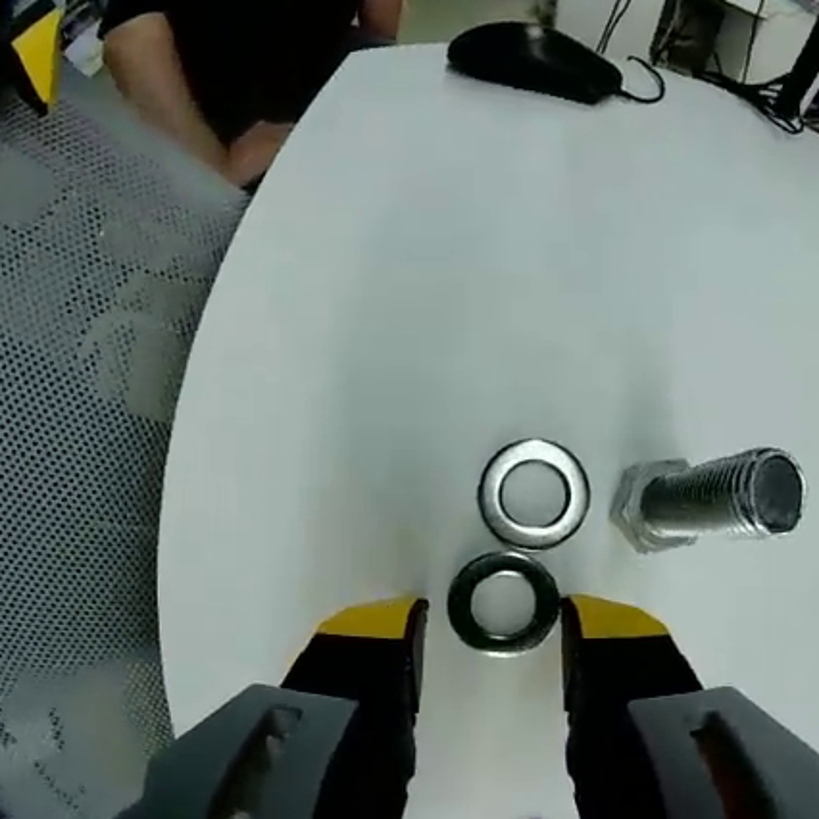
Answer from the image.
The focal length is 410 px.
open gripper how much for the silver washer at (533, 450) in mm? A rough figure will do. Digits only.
37
